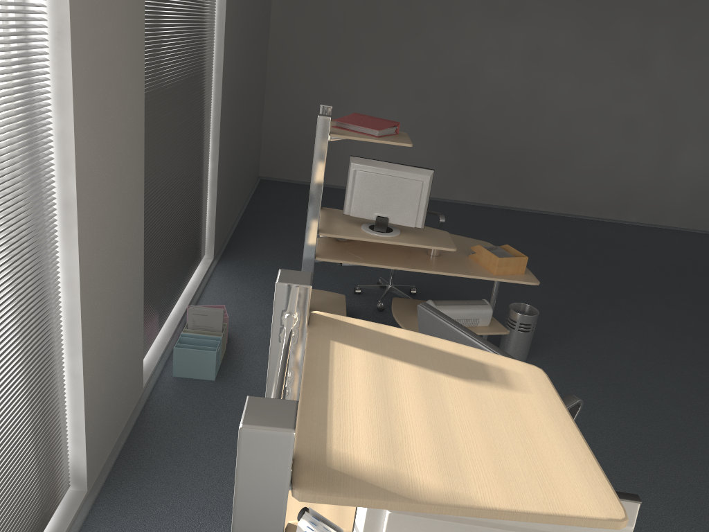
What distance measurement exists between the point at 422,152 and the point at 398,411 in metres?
7.30

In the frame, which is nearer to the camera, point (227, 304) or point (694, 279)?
point (227, 304)

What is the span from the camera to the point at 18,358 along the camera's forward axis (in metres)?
2.01

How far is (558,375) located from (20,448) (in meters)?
3.34

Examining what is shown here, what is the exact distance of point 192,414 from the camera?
130 inches

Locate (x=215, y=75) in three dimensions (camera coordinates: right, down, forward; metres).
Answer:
(-1.06, -1.45, 4.69)

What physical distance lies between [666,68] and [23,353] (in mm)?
8080

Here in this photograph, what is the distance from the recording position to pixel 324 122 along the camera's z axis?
3.39 m

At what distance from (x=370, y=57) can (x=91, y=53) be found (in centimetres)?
587

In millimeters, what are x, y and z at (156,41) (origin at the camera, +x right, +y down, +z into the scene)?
(-1012, -1151, 3144)

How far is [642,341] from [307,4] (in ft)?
17.4

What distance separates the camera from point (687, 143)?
26.5 ft

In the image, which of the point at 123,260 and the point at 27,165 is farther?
the point at 123,260

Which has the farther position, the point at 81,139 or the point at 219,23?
the point at 219,23

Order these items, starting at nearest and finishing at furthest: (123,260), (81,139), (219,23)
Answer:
(81,139), (123,260), (219,23)

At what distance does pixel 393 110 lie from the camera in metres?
7.85

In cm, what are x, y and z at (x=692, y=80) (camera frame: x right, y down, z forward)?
(429, -235, 779)

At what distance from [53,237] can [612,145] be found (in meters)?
7.55

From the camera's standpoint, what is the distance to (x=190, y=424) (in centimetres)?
323

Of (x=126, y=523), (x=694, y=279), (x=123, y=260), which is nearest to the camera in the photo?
(x=126, y=523)

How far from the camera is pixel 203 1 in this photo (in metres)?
4.10

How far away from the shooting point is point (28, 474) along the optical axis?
2.17 meters

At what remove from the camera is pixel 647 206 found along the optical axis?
27.5ft
